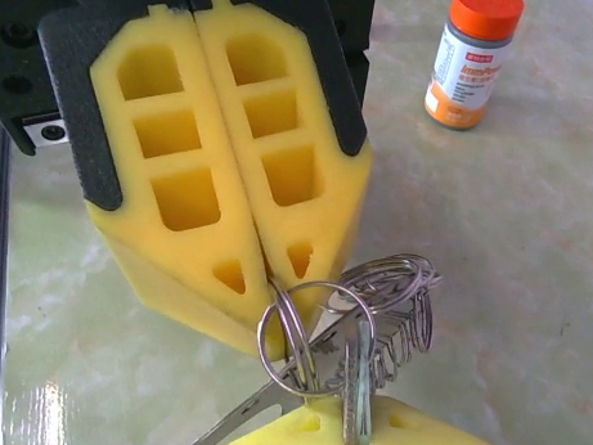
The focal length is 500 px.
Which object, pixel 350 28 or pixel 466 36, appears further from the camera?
pixel 466 36

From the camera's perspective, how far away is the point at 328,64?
0.316ft

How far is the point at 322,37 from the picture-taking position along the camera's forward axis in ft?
0.319

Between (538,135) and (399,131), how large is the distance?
127 mm

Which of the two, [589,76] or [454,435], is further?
[589,76]

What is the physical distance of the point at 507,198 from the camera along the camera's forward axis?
38.0cm

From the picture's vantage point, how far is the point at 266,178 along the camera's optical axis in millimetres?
93

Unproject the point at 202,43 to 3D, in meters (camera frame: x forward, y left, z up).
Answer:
(0.094, 0.017, 0.033)

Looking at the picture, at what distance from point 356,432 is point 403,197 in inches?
12.47

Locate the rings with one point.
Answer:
(387, 306)

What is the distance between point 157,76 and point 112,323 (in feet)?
0.818

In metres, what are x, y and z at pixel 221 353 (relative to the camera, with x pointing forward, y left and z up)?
(0.302, 0.044, -0.078)

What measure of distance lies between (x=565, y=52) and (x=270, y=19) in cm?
52.5

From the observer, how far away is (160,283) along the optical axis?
88mm

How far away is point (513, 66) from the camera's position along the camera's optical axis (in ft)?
1.603

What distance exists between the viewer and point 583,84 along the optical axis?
1.558 ft

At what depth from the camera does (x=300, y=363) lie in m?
0.089

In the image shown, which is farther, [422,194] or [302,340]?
[422,194]
